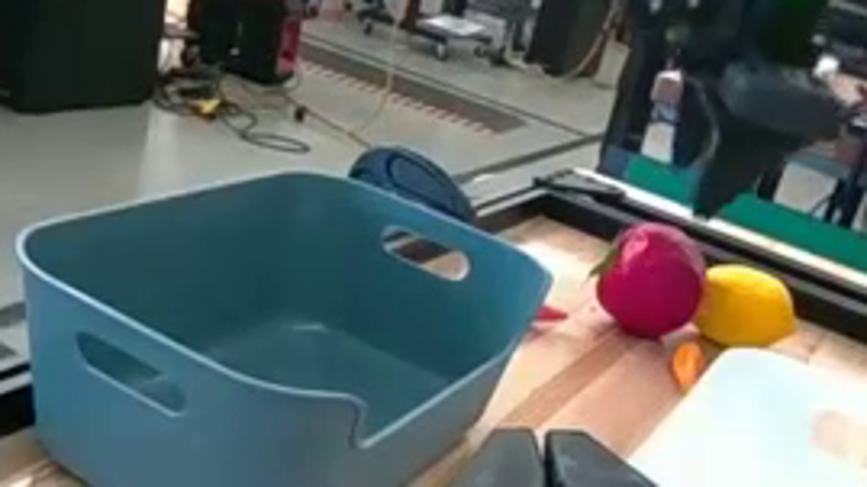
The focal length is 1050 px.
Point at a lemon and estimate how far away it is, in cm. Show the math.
Location: (746, 311)
Edges: (701, 306), (791, 306)
Size in the image = 791 - 701 = 90 px
True size ~ 5.6 cm
Distance from the camera = focal length * true size / size in the image = 1050 * 5.6 / 90 = 65.3 cm
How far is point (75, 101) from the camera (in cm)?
371.0
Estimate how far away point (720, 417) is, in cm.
42.8
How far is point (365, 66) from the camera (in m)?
5.072
